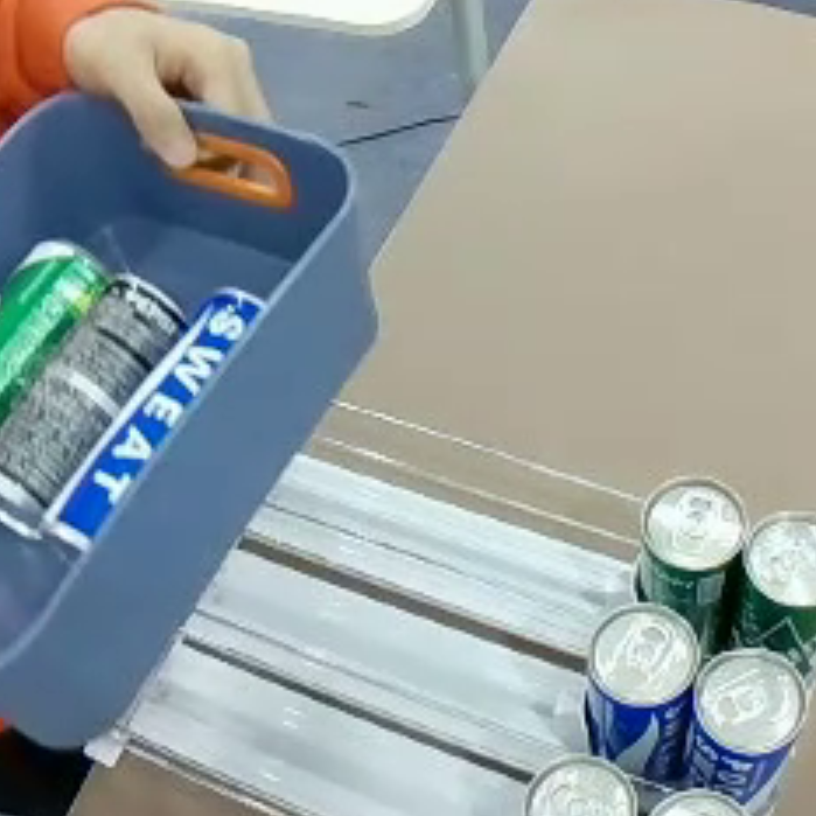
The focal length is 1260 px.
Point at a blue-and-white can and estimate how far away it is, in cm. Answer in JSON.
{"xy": [642, 660], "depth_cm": 56.8}
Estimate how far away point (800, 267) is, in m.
0.868
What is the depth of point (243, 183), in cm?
59.4
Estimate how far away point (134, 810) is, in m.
0.690
